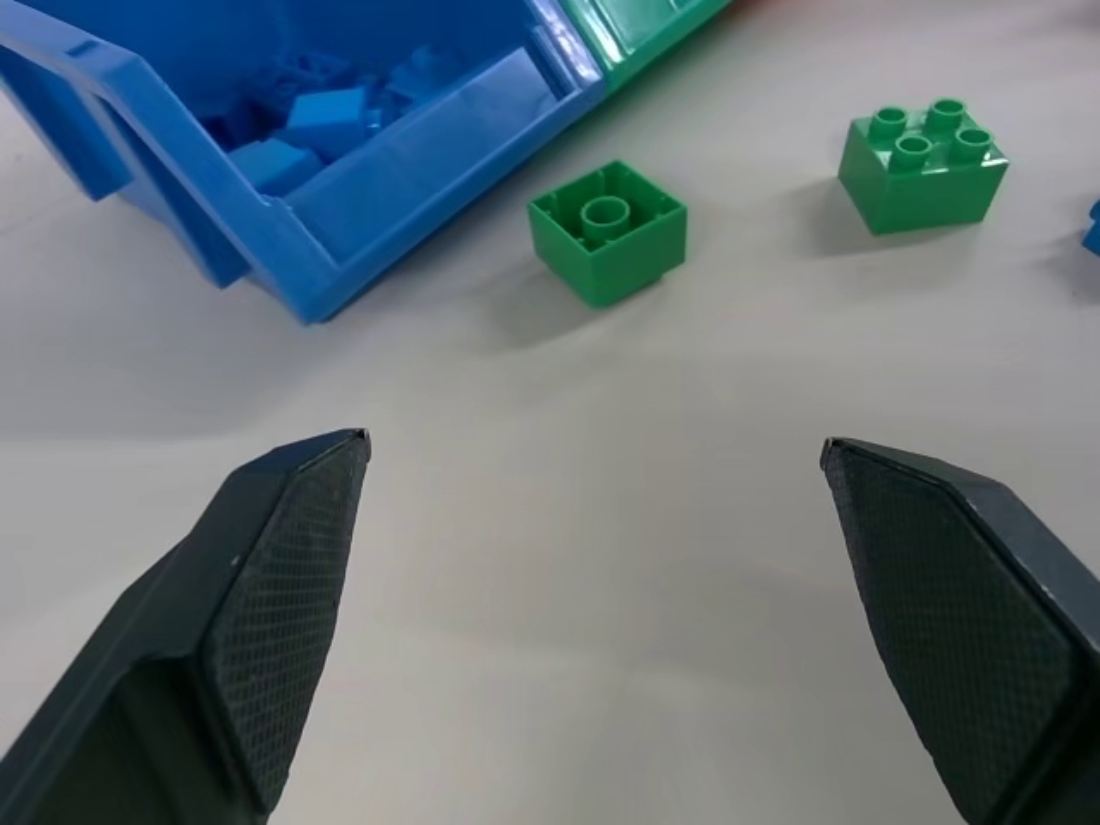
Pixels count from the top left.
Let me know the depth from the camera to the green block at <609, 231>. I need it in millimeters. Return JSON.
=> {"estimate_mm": 184}
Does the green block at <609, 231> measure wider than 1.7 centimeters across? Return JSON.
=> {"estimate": true}
